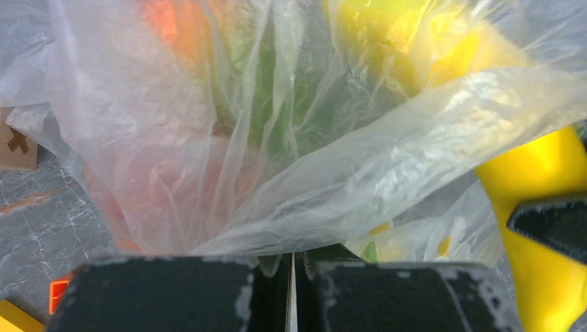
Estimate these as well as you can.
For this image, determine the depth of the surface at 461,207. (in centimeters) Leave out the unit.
21.0
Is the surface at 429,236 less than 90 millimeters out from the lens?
no
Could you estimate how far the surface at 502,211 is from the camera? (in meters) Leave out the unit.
0.120
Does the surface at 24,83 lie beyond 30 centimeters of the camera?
no
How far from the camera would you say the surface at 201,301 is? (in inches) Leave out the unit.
1.2
